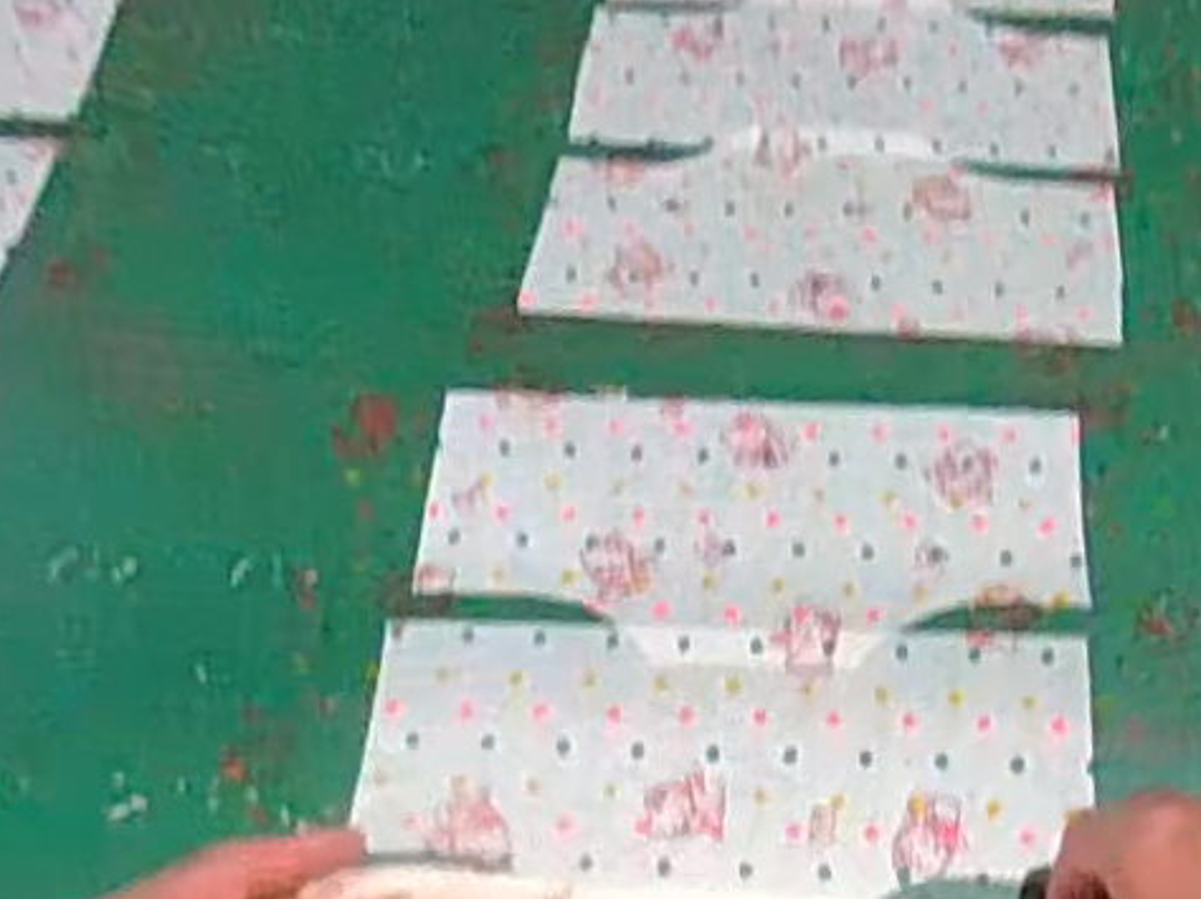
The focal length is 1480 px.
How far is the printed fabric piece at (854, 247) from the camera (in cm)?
72.4
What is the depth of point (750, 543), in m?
0.626
